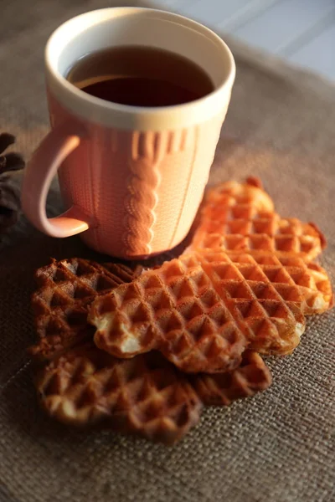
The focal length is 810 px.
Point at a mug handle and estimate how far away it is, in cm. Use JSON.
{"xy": [43, 181], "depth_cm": 37.8}
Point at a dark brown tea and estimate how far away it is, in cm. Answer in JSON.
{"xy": [140, 77], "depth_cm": 43.6}
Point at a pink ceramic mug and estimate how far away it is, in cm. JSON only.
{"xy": [127, 143], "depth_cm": 37.3}
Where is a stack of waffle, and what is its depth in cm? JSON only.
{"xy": [178, 320], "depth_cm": 39.9}
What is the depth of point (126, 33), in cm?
43.3
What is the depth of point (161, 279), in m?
0.42
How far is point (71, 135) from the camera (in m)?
0.38
